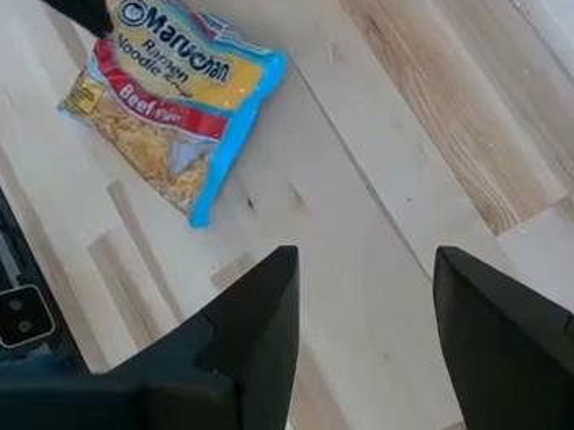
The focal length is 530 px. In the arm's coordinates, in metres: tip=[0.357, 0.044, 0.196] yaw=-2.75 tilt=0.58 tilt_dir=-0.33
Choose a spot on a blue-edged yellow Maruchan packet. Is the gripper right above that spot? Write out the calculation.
Blue-edged yellow Maruchan packet: pixel (175, 84)
Spot straight below the gripper: (502, 217)
Offset right in the picture ≈ -0.189 m
Offset up in the picture ≈ 0.081 m
Picture right, in the arm's axes = (cos(yaw), sin(yaw)) = (cos(-2.75), sin(-2.75)) = (-0.924, -0.382)
Picture up, in the arm's axes = (-sin(yaw), cos(yaw)) = (0.382, -0.924)
Move = offset right × picture right + offset up × picture up = -0.189 × (-0.924, -0.382) + 0.081 × (0.382, -0.924) = (0.206, -0.003) m
Goal = tip + move = (0.357, 0.044) + (0.206, -0.003) = (0.563, 0.041) m
Length of the move = √(0.206² + (-0.003)²) = 0.206 m
Lined up (within 0.02 m)? 0.206 ≥ 0.02, so no
